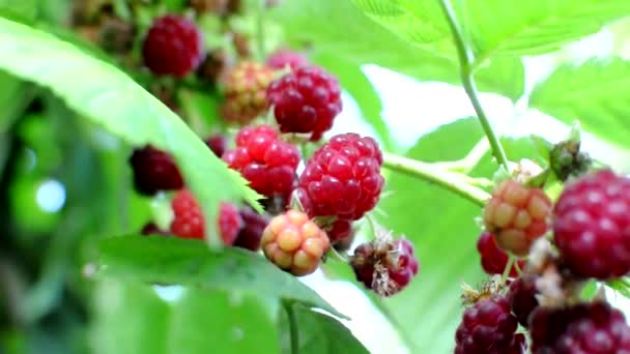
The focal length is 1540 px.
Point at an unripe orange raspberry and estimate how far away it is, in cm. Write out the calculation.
Position in the image: (517, 216)
Edge pixels: (512, 253), (520, 183)
Span in pixels = sqrt((520 - 512)^2 + (253 - 183)^2) = 70 px
True span ≈ 1.2 cm
Depth = focal length * true span / span in pixels = 1540 * 1.2 / 70 = 26.4 cm
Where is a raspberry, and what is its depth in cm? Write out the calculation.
Position in the image: (342, 178)
Edge pixels: (309, 214), (374, 141)
Span in pixels = sqrt((374 - 309)^2 + (214 - 141)^2) = 98 px
True span ≈ 1.8 cm
Depth = focal length * true span / span in pixels = 1540 * 1.8 / 98 = 28.3 cm
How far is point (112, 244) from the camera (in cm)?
28.6
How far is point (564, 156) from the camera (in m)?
0.26
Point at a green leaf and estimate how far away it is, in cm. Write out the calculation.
Position in the image: (201, 267)
Edge pixels: (99, 248), (342, 315)
Span in pixels = sqrt((342 - 99)^2 + (315 - 248)^2) = 252 px
True span ≈ 4.5 cm
Depth = focal length * true span / span in pixels = 1540 * 4.5 / 252 = 27.5 cm
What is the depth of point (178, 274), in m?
0.28
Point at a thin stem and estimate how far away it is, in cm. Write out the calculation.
Position in the image: (436, 177)
Edge pixels: (383, 155), (489, 197)
Span in pixels = sqrt((489 - 383)^2 + (197 - 155)^2) = 114 px
True span ≈ 2.3 cm
Depth = focal length * true span / span in pixels = 1540 * 2.3 / 114 = 31.1 cm
